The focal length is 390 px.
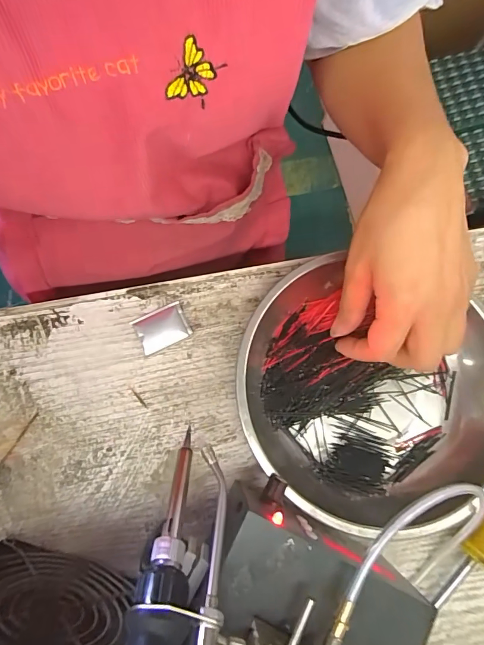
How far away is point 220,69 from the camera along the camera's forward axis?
8.55 inches

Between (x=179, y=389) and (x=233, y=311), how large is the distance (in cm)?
7.3

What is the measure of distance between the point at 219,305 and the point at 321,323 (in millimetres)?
79

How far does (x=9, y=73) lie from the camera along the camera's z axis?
18.8 centimetres

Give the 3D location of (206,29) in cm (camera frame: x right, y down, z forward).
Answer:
(-2.0, -15.6, 20.0)

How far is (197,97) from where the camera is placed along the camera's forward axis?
8.72 inches

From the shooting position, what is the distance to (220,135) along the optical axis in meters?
0.265

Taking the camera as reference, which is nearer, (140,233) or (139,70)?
(139,70)

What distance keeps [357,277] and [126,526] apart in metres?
0.235

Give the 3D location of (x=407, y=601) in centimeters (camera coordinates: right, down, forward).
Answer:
(8.7, 14.9, 22.0)

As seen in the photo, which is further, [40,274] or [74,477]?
[40,274]

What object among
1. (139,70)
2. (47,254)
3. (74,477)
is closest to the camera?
(139,70)

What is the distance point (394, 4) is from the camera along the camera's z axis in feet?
0.864

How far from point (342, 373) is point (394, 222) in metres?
0.115

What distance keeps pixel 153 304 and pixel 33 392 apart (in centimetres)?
11.2

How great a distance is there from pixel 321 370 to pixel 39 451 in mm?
216

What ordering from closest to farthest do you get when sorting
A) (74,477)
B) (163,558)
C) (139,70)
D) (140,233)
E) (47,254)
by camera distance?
(163,558) → (139,70) → (74,477) → (47,254) → (140,233)

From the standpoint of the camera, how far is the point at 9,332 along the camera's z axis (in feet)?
0.929

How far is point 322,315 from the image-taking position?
300 mm

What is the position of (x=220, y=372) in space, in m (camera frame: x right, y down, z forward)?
(-0.018, 0.038, 0.295)

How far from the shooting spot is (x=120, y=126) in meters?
0.223

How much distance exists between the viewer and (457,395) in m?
0.298

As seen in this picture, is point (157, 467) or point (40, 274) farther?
point (40, 274)
